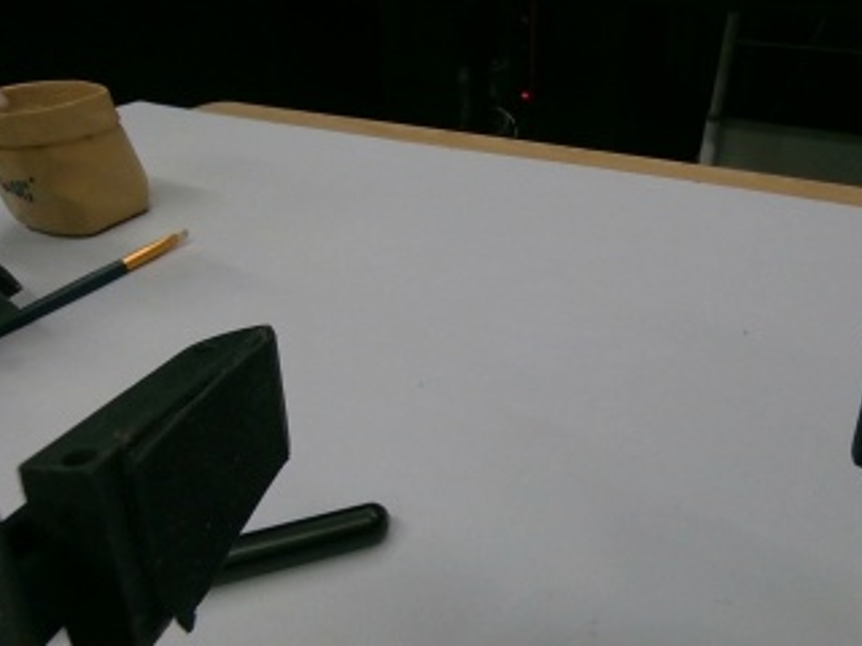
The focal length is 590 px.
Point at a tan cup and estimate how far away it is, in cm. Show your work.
Location: (63, 165)
Edge pixels: (26, 85), (94, 232)
Span in pixels = √((94 - 26)² + (232 - 85)²) = 162 px
True span ≈ 10.2 cm
Distance from the camera = focal length × true span / span in pixels = 590 × 10.2 / 162 = 37.1 cm
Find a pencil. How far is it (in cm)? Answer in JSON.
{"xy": [154, 248], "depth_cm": 33.3}
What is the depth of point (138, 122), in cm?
56.8
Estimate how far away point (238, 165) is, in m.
0.463
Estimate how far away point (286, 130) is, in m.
0.538
